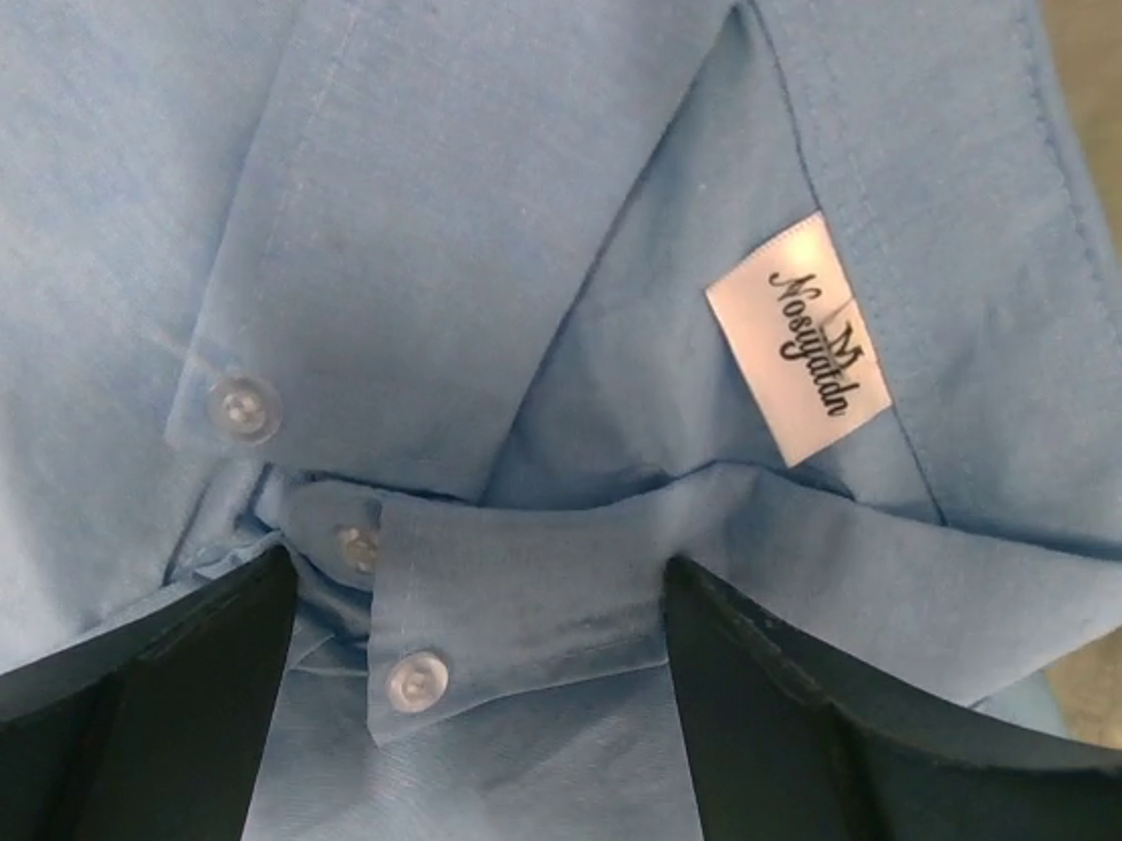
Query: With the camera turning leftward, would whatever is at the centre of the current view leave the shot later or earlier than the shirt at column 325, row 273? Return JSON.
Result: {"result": "earlier"}
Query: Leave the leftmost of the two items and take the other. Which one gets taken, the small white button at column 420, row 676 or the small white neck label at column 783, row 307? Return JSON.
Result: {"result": "the small white neck label"}
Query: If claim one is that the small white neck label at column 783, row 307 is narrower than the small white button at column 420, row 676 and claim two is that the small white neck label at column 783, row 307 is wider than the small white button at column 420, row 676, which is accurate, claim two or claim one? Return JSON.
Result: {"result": "claim two"}
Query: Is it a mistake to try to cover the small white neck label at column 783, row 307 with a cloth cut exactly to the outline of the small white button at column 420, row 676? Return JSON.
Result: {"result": "yes"}
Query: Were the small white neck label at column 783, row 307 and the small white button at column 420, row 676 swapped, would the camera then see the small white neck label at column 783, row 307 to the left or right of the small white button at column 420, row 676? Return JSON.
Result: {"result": "left"}
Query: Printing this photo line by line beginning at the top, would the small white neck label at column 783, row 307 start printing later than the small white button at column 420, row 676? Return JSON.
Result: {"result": "no"}
